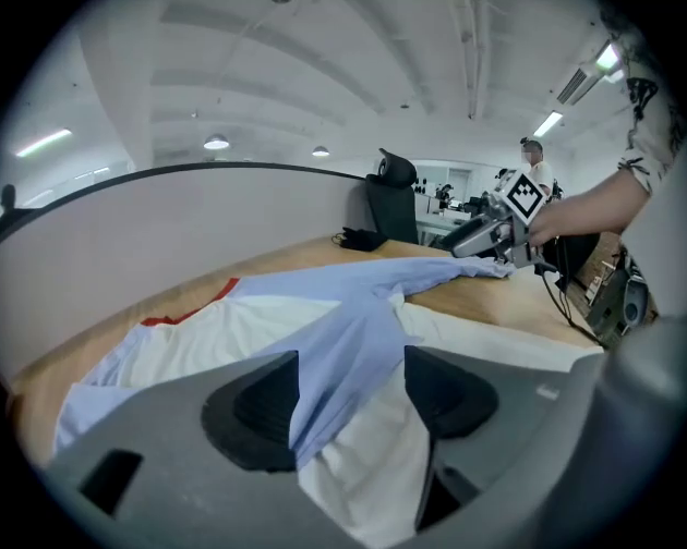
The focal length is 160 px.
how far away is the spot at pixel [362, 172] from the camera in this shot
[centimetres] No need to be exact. 506 cm
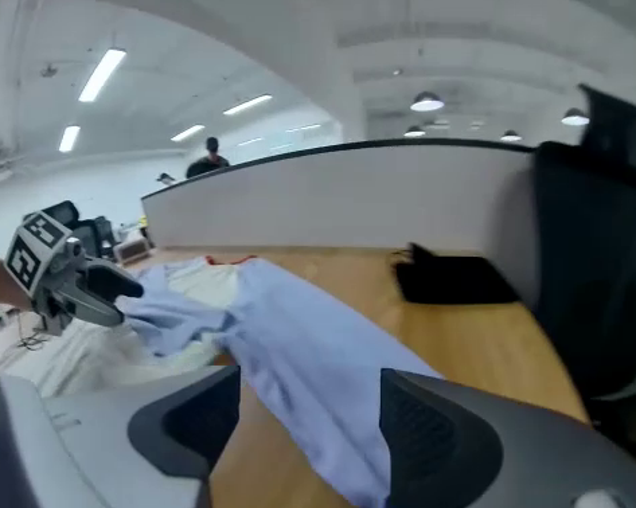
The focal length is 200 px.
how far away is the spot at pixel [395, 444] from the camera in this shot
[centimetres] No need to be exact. 6 cm
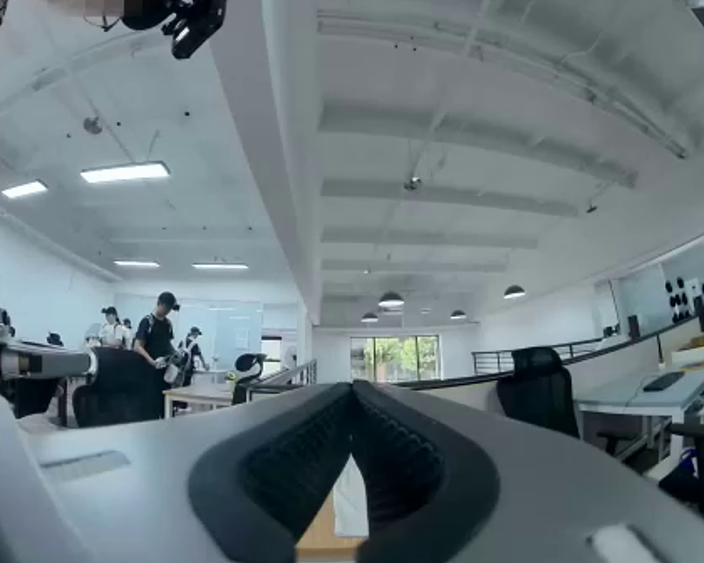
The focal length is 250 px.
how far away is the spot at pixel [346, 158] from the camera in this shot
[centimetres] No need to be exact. 332 cm
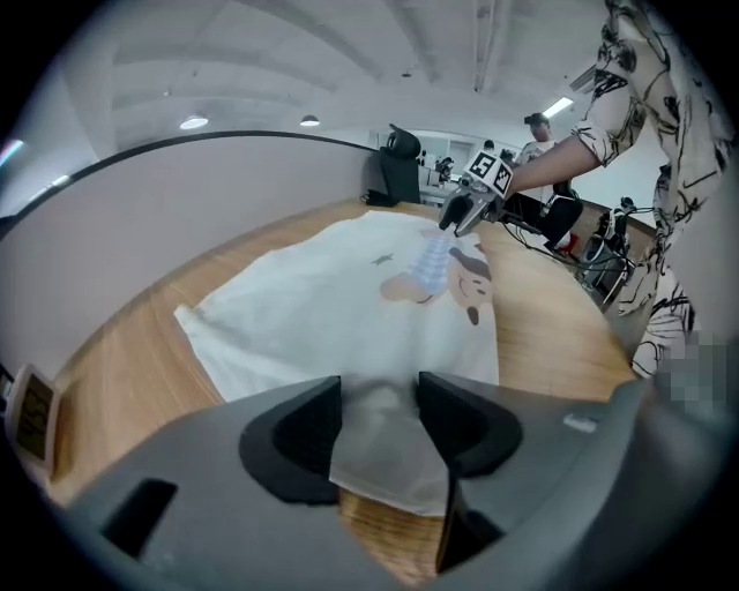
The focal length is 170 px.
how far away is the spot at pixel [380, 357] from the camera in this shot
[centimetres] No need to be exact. 13 cm
